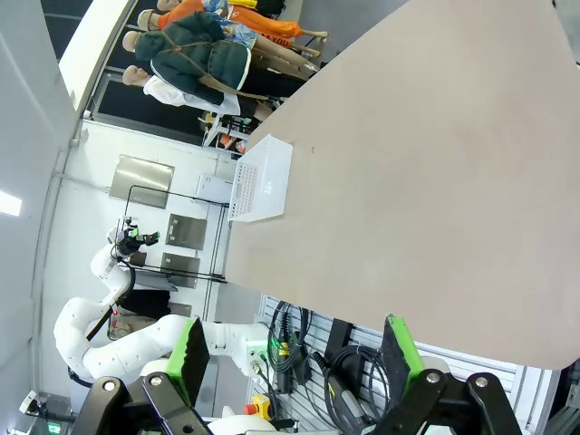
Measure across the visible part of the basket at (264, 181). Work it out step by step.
Physical span ≈ 24.0 cm
Edges: (254, 220), (266, 136)
Span in the image = √((266 - 254)² + (220 - 136)²) = 85 px
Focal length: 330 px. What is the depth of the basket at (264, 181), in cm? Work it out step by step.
Distance from the camera = focal length × physical span / span in the image = 330 × 24.0 / 85 = 93.2 cm
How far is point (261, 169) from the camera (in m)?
1.057
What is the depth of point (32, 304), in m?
3.023
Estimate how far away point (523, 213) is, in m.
0.286
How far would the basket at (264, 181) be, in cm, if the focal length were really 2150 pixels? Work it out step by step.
Distance from the camera = focal length × physical span / span in the image = 2150 × 24.0 / 85 = 607.1 cm
